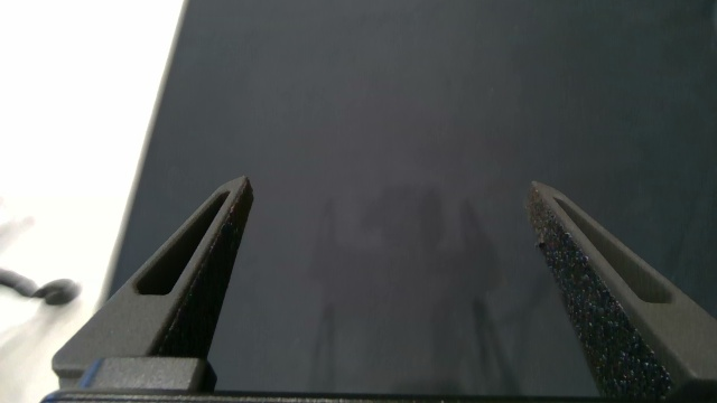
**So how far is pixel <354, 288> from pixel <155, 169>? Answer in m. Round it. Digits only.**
0.22

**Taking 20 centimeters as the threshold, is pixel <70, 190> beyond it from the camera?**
yes

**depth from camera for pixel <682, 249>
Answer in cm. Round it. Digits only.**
24

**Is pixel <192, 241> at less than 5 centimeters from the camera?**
no

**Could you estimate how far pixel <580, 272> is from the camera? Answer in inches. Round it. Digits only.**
4

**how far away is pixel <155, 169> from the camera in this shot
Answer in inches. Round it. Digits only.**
13

